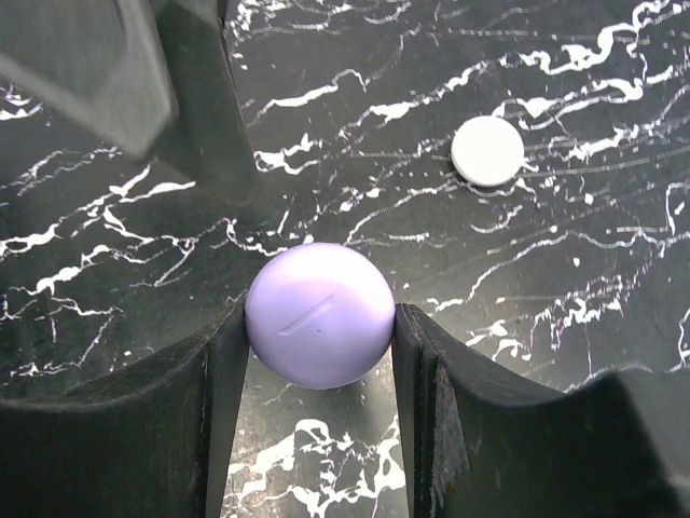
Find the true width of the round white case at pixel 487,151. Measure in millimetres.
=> Approximately 51mm.
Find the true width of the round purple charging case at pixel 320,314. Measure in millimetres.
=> Approximately 47mm.
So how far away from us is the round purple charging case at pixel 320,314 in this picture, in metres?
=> I'd estimate 0.128m.
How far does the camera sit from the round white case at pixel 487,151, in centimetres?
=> About 29.3cm.
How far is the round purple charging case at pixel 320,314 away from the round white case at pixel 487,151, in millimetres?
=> That's roughly 216mm.
